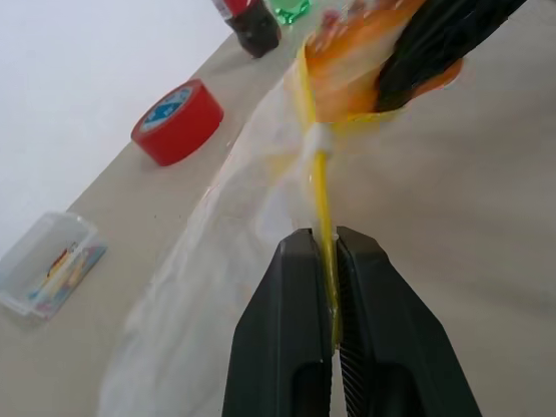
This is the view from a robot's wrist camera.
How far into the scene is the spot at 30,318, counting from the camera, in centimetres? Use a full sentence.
In camera coordinates, the spot at 30,318 has a depth of 42.2cm.
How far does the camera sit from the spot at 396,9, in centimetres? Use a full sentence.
In this image, the depth of the spot at 396,9 is roughly 14.1cm.
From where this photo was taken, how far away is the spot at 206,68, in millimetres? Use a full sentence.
The depth of the spot at 206,68 is 711mm.
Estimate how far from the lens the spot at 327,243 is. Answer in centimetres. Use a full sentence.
The z-distance from the camera to the spot at 327,243 is 8.9cm.
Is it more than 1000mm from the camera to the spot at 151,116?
No
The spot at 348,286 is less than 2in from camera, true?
No
